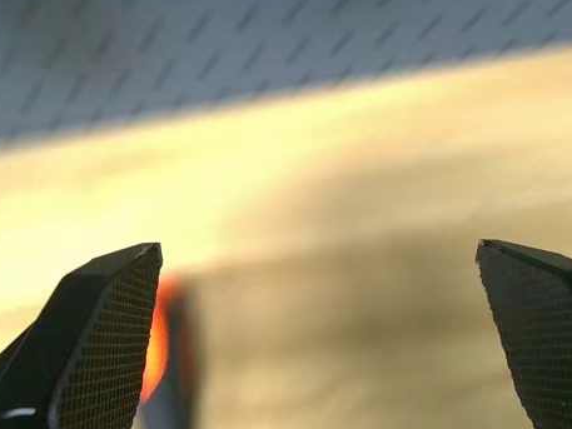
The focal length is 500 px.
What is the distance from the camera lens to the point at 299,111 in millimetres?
279

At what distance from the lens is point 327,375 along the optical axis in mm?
198

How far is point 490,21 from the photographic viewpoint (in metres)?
0.27

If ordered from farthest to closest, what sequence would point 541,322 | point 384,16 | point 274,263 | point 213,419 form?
point 384,16 → point 274,263 → point 213,419 → point 541,322

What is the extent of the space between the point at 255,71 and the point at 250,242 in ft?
0.34

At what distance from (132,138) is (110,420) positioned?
0.23 metres

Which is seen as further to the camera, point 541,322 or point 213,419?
point 213,419

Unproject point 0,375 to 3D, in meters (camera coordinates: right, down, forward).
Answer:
(-0.036, 0.020, 0.061)

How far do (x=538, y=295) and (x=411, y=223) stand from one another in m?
0.15

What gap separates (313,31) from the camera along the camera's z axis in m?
0.26

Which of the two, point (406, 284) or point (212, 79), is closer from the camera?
point (406, 284)

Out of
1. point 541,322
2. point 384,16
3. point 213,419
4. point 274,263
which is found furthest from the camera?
point 384,16

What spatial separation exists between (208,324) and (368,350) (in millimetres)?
69

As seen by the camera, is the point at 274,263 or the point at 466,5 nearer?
the point at 274,263

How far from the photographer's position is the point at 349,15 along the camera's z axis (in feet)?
0.84

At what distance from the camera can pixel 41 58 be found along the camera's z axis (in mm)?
255

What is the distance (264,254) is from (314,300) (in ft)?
0.11

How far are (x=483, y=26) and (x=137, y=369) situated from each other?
0.871ft

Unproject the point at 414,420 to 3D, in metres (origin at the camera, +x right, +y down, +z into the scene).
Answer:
(0.048, 0.077, 0.182)

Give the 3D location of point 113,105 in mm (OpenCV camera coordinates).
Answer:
(-101, -64, 288)

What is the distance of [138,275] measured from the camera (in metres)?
0.09

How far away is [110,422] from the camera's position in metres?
0.07

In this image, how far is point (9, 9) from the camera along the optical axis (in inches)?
9.08
